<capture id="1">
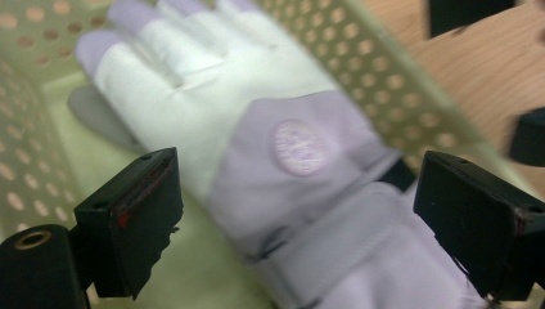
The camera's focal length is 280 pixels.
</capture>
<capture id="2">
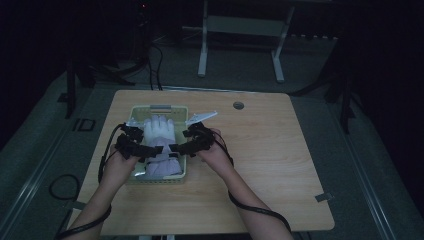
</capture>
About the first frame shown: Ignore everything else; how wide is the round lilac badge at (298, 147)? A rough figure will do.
3 cm.
